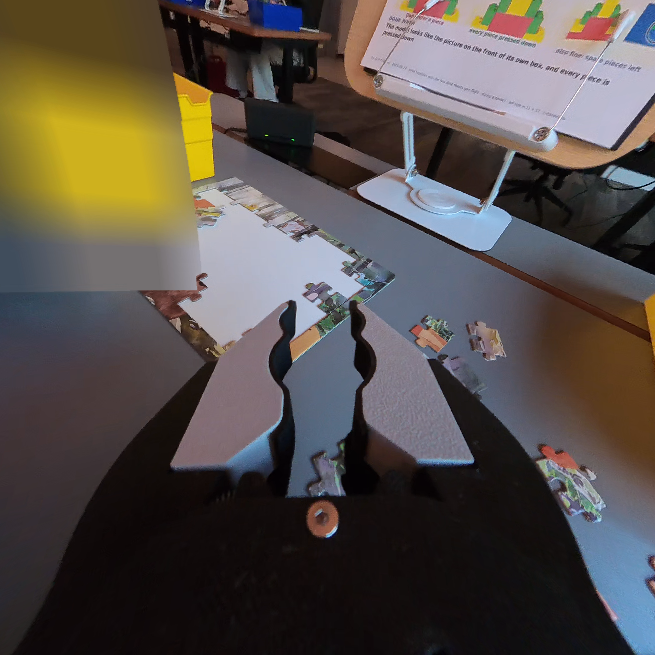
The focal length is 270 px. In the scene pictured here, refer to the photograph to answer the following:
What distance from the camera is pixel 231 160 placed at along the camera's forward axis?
45.7 cm

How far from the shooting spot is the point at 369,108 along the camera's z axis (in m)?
3.619

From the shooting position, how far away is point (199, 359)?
220 mm

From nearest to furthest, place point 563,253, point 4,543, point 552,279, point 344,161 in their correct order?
point 4,543, point 552,279, point 563,253, point 344,161

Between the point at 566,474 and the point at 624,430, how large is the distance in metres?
0.083

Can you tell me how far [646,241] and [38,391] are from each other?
337.7 cm

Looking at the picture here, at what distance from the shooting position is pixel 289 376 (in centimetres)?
22.1

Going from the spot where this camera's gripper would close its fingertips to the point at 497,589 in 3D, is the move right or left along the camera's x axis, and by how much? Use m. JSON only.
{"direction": "right", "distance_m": 0.028}

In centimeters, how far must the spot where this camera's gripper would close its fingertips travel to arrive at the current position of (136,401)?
15.3

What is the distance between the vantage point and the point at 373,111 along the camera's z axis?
3578 millimetres

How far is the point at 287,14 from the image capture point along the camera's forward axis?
5.661ft

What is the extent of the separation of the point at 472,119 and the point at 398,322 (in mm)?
225

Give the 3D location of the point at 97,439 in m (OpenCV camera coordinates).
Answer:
(-0.147, 0.072, 0.175)

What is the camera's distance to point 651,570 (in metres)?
0.167

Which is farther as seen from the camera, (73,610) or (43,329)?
(43,329)

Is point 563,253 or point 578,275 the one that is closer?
point 578,275

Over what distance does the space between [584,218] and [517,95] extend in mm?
2812

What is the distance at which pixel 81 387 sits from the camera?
7.65 inches

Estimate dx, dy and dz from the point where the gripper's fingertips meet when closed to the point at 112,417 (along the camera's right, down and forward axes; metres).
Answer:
(-0.143, 0.074, 0.032)

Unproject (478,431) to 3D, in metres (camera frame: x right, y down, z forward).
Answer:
(0.039, 0.026, 0.070)

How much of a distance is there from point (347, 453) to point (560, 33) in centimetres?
40.5

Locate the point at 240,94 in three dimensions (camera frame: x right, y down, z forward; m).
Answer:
(-0.803, -2.148, 2.532)

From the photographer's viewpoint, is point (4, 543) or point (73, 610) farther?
point (4, 543)

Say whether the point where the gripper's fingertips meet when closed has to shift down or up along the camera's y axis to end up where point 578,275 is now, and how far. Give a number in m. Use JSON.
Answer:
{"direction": "up", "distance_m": 0.057}

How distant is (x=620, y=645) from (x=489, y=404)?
209mm

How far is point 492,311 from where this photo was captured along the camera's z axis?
301 mm

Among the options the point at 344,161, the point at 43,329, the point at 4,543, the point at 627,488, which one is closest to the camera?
the point at 4,543
